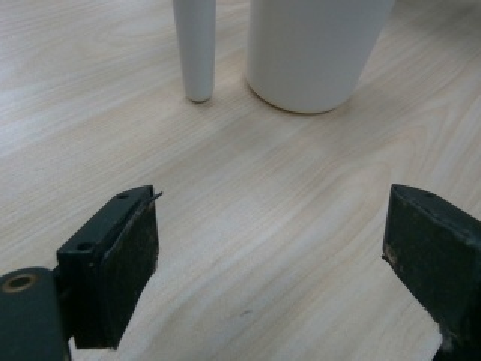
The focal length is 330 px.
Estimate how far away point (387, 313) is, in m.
0.13
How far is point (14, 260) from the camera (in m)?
0.12
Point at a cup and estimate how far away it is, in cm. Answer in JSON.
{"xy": [316, 53], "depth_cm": 16.1}
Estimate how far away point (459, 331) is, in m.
0.07
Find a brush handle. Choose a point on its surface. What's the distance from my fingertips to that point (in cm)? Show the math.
Where the fingertips would meet: pixel (276, 199), depth ≈ 11.2 cm
Brush handle: pixel (196, 45), depth ≈ 15.9 cm
Ahead = object depth − fingertip depth = 15.9 − 11.2 = 4.7 cm
Right of the fingertips ≈ -3.5 cm
Down from the fingertips ≈ -7.2 cm
Straight-line distance = √(ahead² + right² + down²) = √(4.7² + (-3.5)² + (-7.2)²) = 9.3 cm
